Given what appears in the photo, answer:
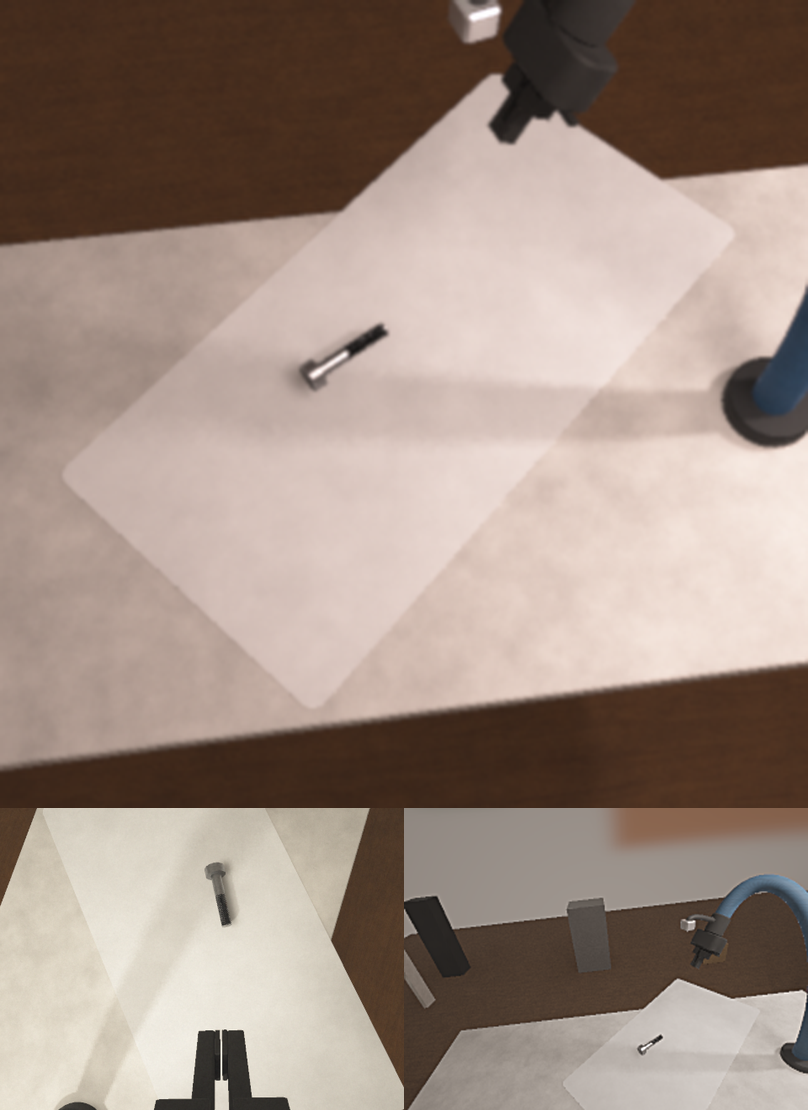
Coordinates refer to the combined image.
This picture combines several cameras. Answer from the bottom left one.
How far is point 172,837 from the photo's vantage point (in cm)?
39.7

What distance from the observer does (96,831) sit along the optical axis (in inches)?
16.33

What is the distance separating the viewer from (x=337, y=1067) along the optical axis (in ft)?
1.110

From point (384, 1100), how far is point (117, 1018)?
16.06 inches

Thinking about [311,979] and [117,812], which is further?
[117,812]

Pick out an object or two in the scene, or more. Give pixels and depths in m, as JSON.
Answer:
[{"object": "bolt", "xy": [215, 875], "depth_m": 0.359}]

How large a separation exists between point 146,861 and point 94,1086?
359 mm

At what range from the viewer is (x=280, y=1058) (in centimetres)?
35.0

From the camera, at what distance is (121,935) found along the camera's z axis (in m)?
0.396

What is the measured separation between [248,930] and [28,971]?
13.96 inches

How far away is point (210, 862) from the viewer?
386mm

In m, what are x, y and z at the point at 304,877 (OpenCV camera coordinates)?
(0.159, -0.128, 0.365)

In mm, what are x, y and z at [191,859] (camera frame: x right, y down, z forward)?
(-15, -159, 390)

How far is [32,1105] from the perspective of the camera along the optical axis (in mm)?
396

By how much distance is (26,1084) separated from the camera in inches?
15.75

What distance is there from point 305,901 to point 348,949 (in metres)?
1.053
